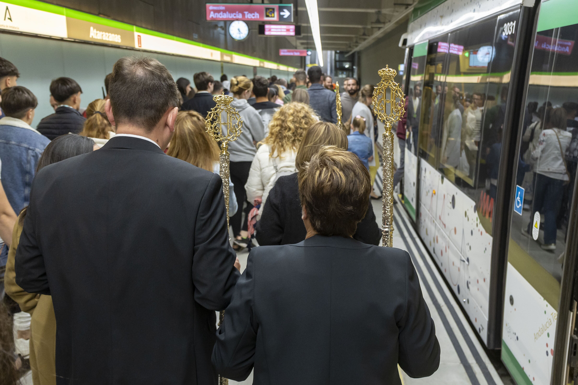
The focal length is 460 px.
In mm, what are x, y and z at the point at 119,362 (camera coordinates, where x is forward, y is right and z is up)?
(1438, -529, -531)

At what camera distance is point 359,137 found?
461 centimetres

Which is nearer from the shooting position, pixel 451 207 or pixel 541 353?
pixel 541 353

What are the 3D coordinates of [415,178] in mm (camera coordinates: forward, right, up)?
(5332, 1466, 168)

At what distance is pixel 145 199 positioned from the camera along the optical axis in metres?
1.36

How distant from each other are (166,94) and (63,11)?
539cm

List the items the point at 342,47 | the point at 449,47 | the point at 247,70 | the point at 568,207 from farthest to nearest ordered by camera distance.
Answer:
1. the point at 342,47
2. the point at 247,70
3. the point at 449,47
4. the point at 568,207

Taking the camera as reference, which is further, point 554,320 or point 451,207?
point 451,207

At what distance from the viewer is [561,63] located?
6.64 ft

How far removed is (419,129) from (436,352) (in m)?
4.02

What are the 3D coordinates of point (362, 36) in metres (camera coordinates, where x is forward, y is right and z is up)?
(19.55, 3.14, 6.63)

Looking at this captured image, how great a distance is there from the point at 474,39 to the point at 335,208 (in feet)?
8.21

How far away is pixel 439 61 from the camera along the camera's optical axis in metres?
4.35

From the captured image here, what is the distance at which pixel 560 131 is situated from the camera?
2.03m

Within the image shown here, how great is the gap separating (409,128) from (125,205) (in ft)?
15.9

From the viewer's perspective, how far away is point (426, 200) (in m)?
4.77

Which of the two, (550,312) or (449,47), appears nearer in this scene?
(550,312)

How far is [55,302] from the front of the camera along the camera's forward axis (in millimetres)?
1459

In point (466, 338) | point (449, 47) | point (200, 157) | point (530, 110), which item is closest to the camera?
point (530, 110)

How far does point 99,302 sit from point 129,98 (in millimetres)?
629

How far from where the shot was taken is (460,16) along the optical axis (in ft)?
12.1

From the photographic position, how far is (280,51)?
2059cm

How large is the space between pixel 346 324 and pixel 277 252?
27cm
